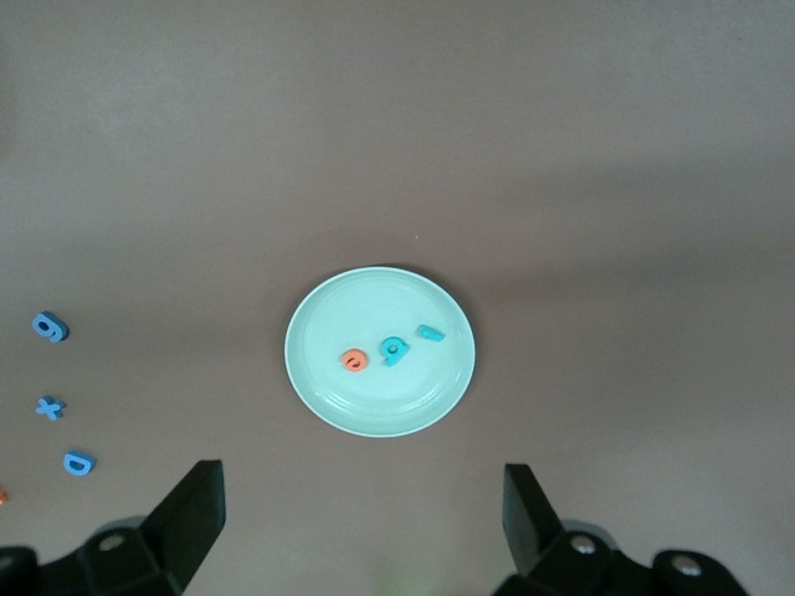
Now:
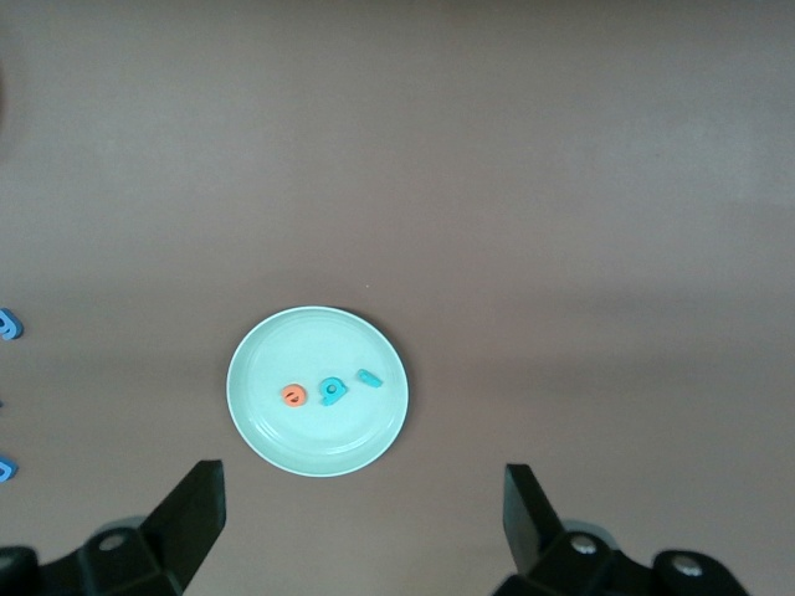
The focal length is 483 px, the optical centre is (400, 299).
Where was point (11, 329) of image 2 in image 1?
[57, 331]
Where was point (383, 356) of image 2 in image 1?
[442, 309]
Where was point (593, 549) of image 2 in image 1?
on the gripper
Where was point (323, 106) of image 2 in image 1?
[342, 37]
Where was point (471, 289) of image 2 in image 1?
[531, 225]
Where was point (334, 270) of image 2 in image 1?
[379, 224]
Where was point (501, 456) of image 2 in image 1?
[575, 392]
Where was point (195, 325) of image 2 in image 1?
[241, 303]
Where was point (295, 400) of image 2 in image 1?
[356, 365]
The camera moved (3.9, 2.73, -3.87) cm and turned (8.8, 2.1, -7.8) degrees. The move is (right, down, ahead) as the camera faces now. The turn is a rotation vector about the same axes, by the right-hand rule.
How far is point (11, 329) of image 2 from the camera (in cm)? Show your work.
Match in image 1: (57, 331)
Lens distortion: small
With the camera's turn undone = (57, 331) rotated by (-8.8, -2.1, 7.8) degrees = (18, 358)
Shift in y = 358 - 329 = 29 px
Pixels from centre = 358 - 299 = 59 px
Depth = (focal length * move down - pixels from centre * move ahead) / shift = (483 * 2.73 - 59 * (-3.87)) / 29 = (1318.59 - (-228.33)) / 29 = 1546.92 / 29 = 53.3 cm
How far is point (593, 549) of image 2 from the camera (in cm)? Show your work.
Match in image 1: it moves with the camera, so can't triangulate
Estimated depth ~ 10.2 cm
